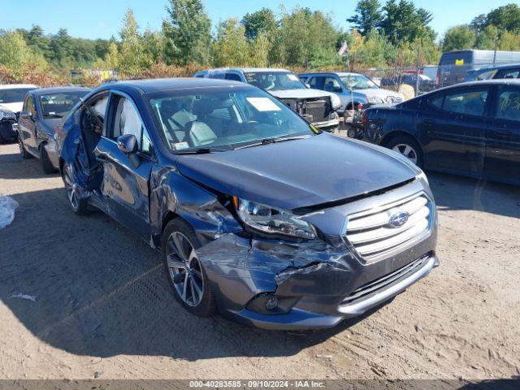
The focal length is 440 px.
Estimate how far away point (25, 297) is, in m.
3.924
